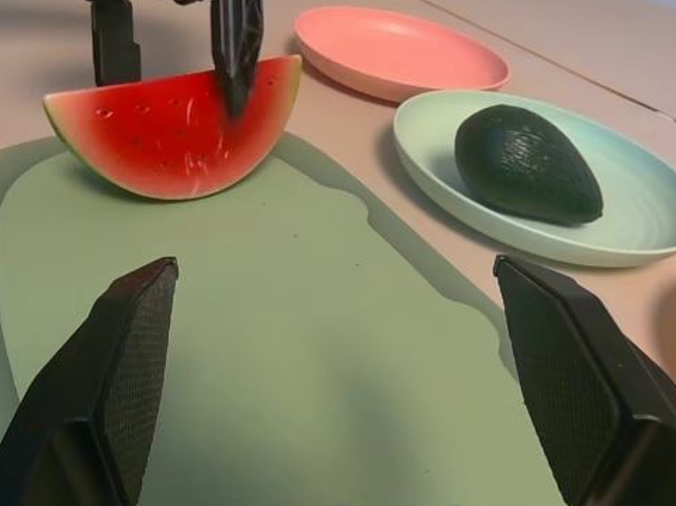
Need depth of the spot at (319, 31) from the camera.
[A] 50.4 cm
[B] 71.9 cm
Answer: A
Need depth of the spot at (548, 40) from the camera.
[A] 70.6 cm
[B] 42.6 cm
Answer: A
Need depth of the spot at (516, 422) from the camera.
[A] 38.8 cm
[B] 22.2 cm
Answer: B
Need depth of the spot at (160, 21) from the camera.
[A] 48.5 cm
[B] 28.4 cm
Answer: A
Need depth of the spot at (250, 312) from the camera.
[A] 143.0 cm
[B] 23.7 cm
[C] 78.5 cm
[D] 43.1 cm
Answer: B
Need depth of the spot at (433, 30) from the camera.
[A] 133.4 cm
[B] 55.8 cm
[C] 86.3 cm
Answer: B
